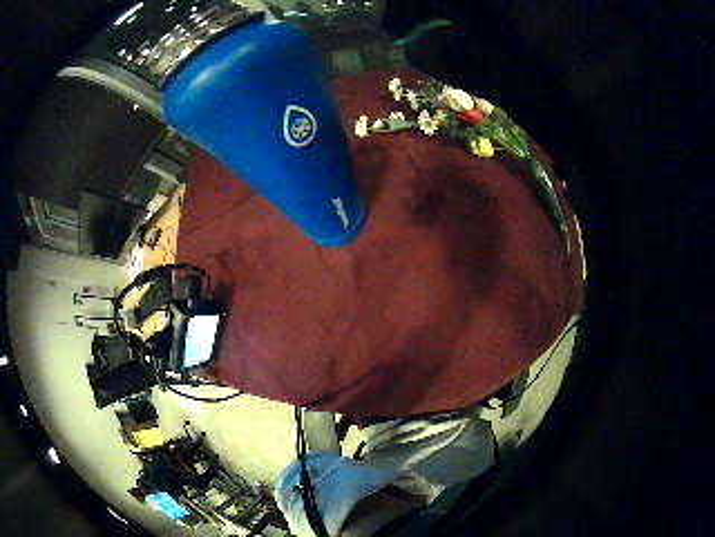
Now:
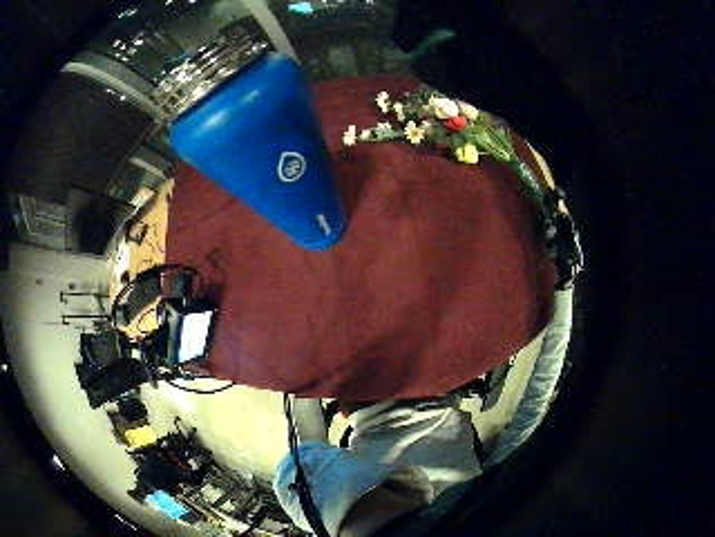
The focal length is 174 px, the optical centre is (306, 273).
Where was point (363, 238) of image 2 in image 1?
[381, 233]
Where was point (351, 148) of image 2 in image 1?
[364, 140]
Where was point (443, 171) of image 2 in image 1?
[459, 164]
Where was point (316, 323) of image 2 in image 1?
[329, 328]
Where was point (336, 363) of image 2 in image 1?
[351, 373]
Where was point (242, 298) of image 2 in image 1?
[251, 301]
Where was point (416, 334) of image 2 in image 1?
[441, 340]
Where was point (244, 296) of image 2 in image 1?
[253, 298]
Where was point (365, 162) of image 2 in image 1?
[379, 155]
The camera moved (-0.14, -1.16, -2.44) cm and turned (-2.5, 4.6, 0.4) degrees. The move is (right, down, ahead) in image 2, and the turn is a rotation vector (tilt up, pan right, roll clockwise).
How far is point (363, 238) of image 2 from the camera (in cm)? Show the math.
Match in image 1: (381, 233)
Lens distortion: small
Corrected for the turn = (381, 233) rotated by (2.5, -4.6, -0.4) degrees = (365, 226)
Parallax in y = 226 - 238 = -12 px
Pixels from centre = 226 - 273 = -47 px
Depth = (focal length * move down - pixels from centre * move ahead) / parallax = (174 * (-1.16) - (-47) * (-2.44)) / (-12) = (-201.84 - 114.68) / (-12) = -316.52 / (-12) = 26.4 cm
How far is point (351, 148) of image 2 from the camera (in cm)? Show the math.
Match in image 1: (364, 140)
Lens distortion: too large to triangulate
Estimated depth ≈ 26.3 cm
